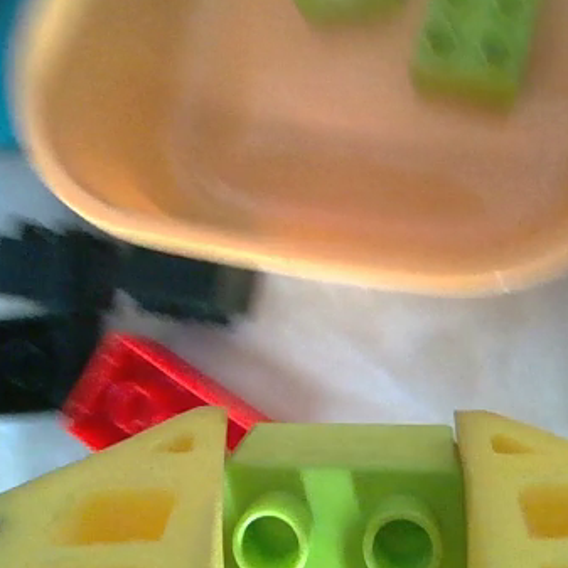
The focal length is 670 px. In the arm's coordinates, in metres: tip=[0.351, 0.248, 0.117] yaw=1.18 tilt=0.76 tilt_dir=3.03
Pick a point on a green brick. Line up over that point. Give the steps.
Green brick: at (334, 457)
Spot straight below the gripper: (330, 448)
Error right in the image: about 0.006 m
Error up in the image: about 0.000 m
Image right, in the arm's axes = (cos(yaw), sin(yaw)) = (cos(1.18), sin(1.18)) = (0.381, 0.925)
Image up, in the arm's axes = (-sin(yaw), cos(yaw)) = (-0.925, 0.381)
Move = error right * image right + error up * image up = 0.006 * (0.381, 0.925) + 0.000 * (-0.925, 0.381) = (0.002, 0.006) m
Goal = tip + move = (0.351, 0.248) + (0.002, 0.006) = (0.353, 0.254) m
Distance to move = sqrt(0.002^2 + 0.006^2) = 0.006 m
Already lined up (within 0.02 m)? 0.006 < 0.02, so yes
